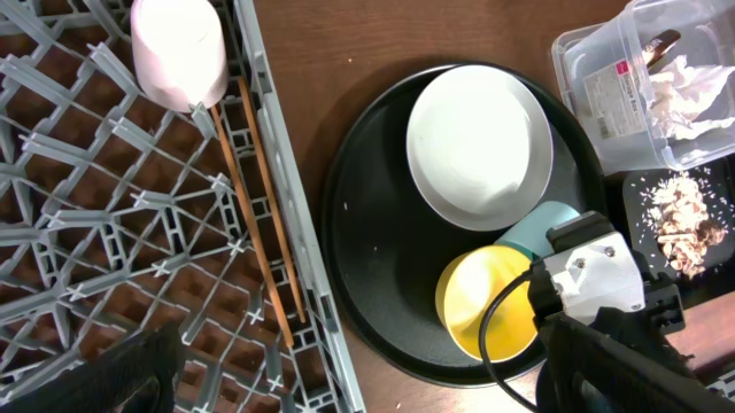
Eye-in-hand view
- To centre the pink cup in a zoomed-in view, which direction should the view window pan, right or left?
1. right
2. left
- 2
- Relative to the pink cup, is a rightward gripper move in the camera view a move away from or toward it?
1. toward
2. away from
- 2
- From the point of view of a person staring straight into this camera, is the yellow bowl seen at (478, 274) toward their right or left?
1. right
2. left
- 2
